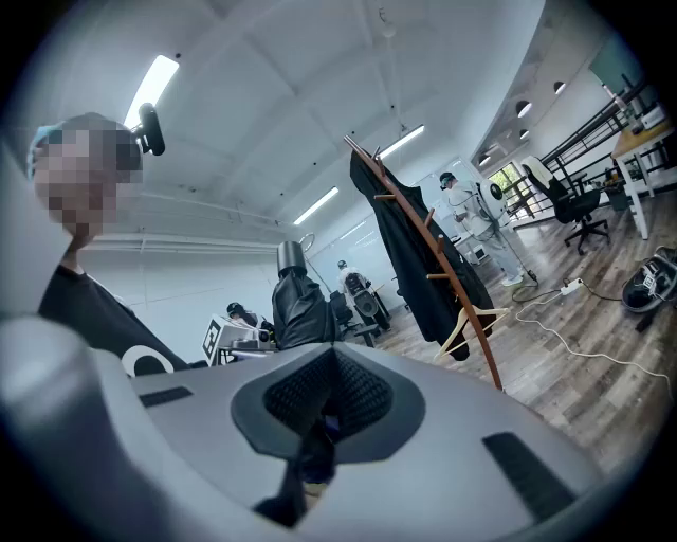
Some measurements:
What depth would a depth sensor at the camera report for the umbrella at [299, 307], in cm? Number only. 15.6
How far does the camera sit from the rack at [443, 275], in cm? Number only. 57.9
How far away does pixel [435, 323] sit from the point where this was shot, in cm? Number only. 66.3
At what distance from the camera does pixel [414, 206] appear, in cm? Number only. 66.3
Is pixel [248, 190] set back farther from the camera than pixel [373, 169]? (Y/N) Y
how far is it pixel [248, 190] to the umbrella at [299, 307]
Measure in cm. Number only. 382.9
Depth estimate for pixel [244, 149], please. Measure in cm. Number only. 217.9
